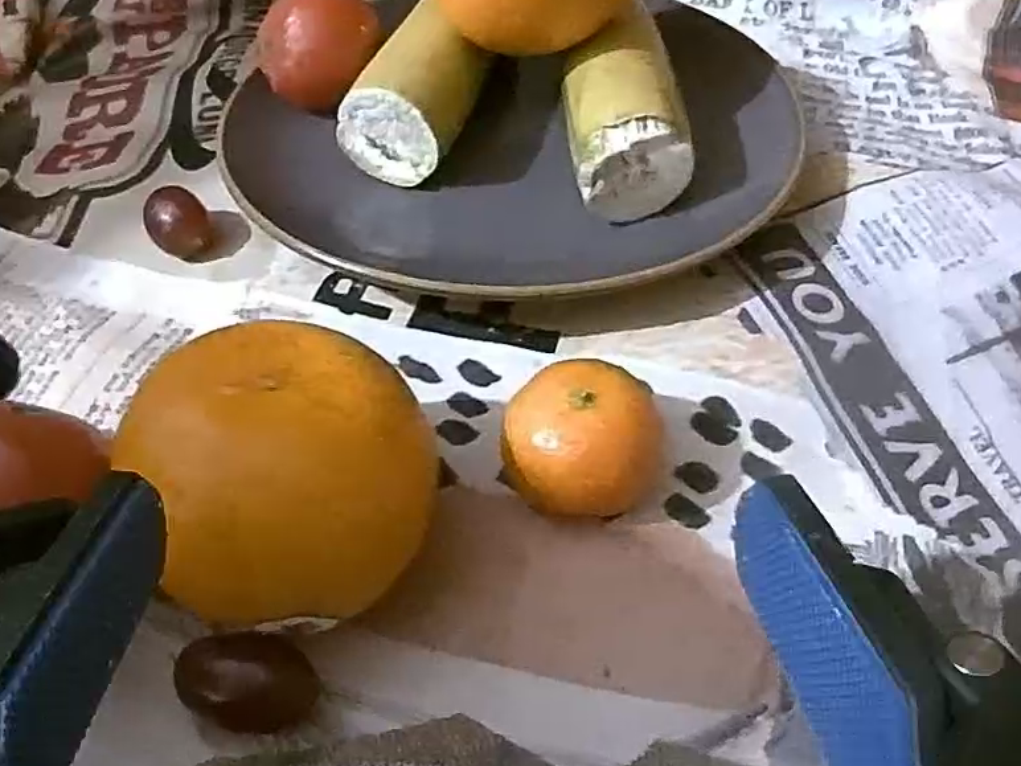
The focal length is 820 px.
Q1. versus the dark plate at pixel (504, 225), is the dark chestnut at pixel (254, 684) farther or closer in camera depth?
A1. closer

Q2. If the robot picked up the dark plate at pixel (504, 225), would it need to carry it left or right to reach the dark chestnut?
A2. left

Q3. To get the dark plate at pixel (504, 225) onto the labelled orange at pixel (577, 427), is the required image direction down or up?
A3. down

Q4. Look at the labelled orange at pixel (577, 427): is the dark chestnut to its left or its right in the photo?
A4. left

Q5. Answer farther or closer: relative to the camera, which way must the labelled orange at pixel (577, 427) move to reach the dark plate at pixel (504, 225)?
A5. farther

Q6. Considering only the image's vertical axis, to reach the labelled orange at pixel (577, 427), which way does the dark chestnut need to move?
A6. up

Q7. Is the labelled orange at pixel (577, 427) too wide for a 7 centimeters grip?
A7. no

